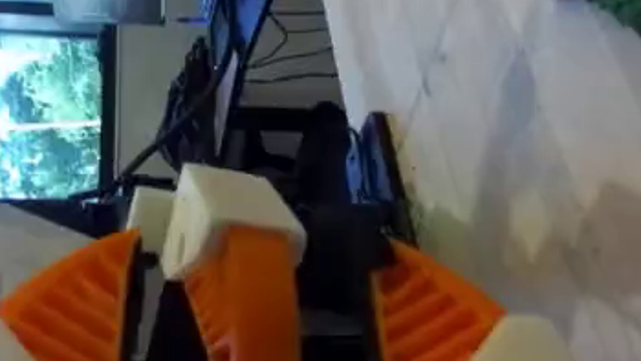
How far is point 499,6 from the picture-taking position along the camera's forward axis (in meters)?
0.36

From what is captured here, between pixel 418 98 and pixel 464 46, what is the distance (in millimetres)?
64

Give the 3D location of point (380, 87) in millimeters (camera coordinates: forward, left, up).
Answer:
(515, -43, 70)

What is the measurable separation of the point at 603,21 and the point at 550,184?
0.07 meters

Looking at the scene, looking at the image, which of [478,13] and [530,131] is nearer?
[530,131]

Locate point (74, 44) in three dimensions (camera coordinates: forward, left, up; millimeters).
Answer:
(3120, 1176, 651)

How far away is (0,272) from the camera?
0.27m

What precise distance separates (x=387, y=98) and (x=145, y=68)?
94.61 inches

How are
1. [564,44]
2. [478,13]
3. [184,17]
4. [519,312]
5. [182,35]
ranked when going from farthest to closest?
[182,35] > [184,17] > [478,13] > [519,312] > [564,44]

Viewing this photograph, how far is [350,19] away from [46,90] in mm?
2728

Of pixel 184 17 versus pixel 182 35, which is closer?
pixel 184 17

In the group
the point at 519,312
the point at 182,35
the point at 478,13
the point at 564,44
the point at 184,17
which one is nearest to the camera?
the point at 564,44

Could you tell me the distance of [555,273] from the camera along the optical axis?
0.31 meters

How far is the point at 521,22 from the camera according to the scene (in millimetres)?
339

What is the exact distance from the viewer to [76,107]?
2.97 m

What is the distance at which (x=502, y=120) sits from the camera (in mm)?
351

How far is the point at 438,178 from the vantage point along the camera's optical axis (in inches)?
16.43

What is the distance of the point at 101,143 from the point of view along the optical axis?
8.950 ft

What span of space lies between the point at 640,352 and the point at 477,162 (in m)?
0.14

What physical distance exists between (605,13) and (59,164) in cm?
283.5

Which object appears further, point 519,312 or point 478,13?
point 478,13

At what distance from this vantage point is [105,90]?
9.153 ft

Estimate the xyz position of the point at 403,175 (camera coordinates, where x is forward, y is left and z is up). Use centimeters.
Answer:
(47.0, -5.6, 0.3)
